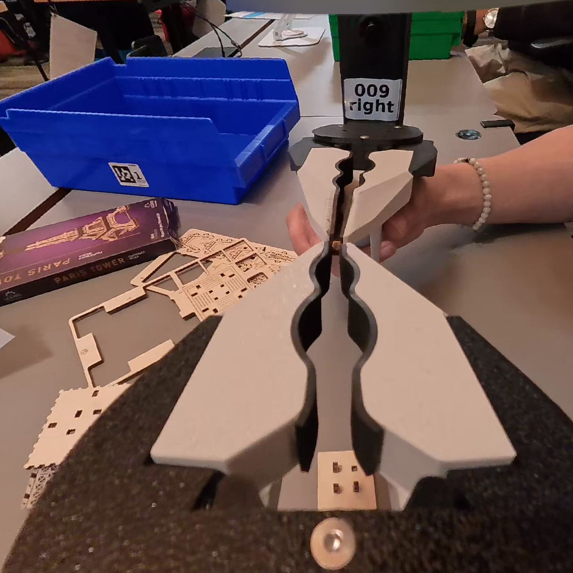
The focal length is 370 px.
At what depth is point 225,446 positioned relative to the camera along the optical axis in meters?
0.068

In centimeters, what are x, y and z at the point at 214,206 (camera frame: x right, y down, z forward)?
(-8.0, -9.3, 45.2)

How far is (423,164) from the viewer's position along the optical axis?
19.5cm

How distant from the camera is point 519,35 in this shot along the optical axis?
36.14 inches

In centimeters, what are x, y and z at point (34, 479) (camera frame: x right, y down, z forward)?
(-13.5, 10.6, 22.7)

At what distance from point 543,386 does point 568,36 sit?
1.008 metres

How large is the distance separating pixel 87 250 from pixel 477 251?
37.0 centimetres

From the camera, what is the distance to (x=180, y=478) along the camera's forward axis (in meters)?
0.064

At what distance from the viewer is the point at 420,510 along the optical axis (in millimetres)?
52

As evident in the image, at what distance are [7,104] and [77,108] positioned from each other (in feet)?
0.302

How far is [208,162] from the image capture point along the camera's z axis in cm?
41.0

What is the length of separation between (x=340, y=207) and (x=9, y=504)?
25.3cm

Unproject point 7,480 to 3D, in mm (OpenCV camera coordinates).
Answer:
(-164, 116, 250)

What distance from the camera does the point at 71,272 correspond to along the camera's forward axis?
14.62 inches

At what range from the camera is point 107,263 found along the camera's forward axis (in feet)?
1.241

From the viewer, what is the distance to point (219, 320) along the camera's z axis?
0.324ft
